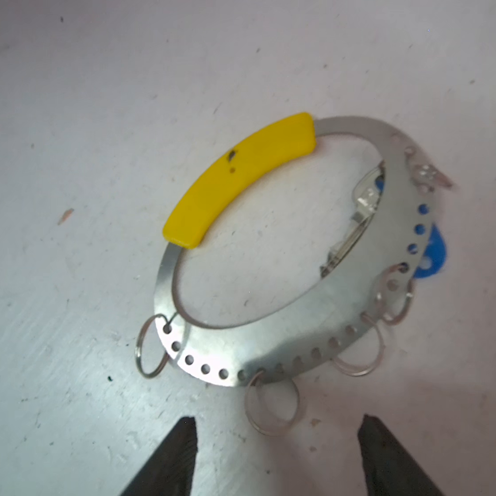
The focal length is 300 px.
Input: Please find the distance between the yellow segment seen at (286,140) and the gripper's fingertips.
Output: 11.0 centimetres
